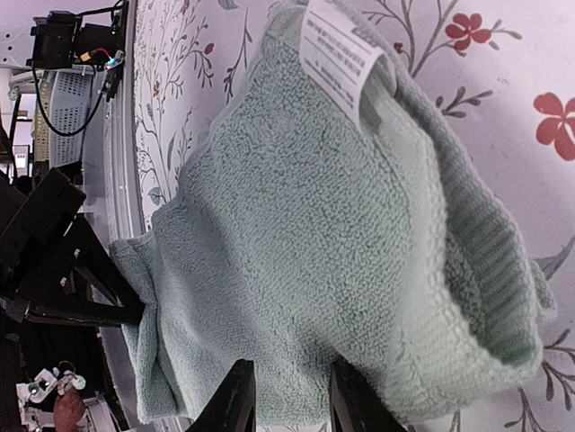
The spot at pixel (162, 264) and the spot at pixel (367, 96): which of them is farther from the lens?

spot at pixel (162, 264)

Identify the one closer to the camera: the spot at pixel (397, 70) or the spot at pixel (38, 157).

spot at pixel (397, 70)

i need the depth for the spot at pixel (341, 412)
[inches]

2.9

